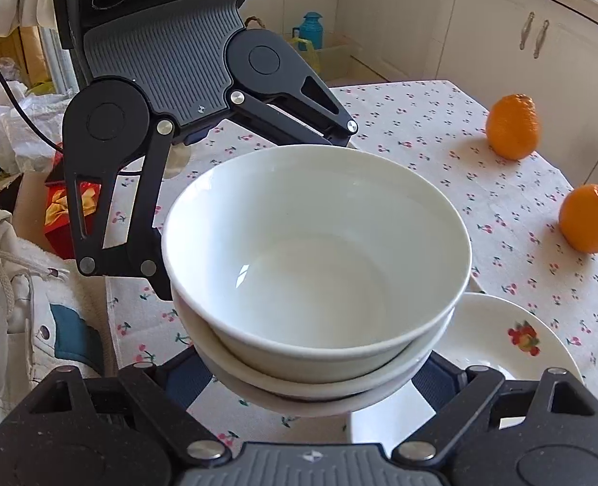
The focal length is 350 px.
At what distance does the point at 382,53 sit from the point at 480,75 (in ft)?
2.03

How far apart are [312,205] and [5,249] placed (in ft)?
1.24

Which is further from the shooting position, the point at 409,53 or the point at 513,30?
the point at 409,53

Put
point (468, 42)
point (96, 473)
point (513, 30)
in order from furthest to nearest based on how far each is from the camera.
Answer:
point (468, 42)
point (513, 30)
point (96, 473)

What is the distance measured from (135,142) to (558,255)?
1.337 feet

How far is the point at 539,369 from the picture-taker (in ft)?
0.70

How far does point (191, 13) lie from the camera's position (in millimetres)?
141

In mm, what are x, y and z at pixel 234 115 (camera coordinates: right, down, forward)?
(-32, -63, 165)

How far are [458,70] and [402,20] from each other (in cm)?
39.1

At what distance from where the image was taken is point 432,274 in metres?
0.12

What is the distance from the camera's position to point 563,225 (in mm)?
332

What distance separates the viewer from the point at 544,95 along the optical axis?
855 mm

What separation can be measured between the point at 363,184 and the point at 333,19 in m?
2.05

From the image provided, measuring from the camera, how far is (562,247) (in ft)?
1.09

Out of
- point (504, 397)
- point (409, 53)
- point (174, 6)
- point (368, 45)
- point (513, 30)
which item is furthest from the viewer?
point (368, 45)

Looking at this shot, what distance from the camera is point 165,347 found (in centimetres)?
24.2

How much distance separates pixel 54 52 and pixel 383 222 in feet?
3.67

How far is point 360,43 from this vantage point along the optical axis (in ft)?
5.48

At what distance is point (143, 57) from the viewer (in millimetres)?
138

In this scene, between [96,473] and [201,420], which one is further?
[201,420]

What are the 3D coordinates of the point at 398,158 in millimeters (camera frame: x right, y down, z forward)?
(117, -101, 405)

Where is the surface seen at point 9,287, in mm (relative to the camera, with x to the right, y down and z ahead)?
(-309, 41, 287)
